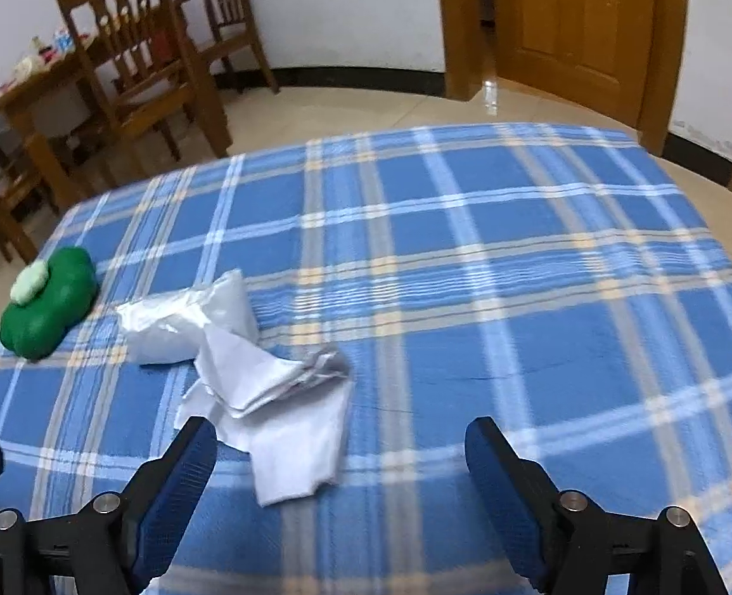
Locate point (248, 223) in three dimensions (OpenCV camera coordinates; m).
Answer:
(-0.075, -0.048, 0.242)

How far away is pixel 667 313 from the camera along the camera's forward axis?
156 mm

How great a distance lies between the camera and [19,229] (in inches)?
40.20

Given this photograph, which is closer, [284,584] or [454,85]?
[284,584]

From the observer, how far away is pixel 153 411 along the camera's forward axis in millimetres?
161

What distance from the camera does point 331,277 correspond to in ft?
0.658

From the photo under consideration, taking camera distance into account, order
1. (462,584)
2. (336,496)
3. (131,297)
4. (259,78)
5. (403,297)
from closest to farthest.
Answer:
(462,584) → (336,496) → (403,297) → (131,297) → (259,78)

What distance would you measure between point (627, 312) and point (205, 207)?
0.275 m

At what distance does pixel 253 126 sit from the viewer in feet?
5.485

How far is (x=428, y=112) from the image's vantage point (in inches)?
59.36

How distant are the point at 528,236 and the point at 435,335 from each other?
84mm

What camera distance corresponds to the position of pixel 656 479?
110 millimetres

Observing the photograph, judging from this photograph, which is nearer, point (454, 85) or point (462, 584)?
point (462, 584)

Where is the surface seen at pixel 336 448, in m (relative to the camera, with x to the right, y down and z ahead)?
(-0.010, 0.055, 0.135)

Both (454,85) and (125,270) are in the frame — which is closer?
(125,270)

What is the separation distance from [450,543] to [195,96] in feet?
4.863

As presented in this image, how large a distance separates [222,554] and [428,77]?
72.61 inches

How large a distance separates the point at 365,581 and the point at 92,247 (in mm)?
309

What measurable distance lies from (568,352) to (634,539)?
0.103 metres

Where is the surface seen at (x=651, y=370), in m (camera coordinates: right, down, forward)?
(0.128, 0.030, 0.139)

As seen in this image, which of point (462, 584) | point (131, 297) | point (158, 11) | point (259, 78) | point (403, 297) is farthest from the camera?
point (259, 78)

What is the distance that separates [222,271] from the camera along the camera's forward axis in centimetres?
21.6

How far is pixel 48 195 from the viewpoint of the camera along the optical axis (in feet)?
5.002
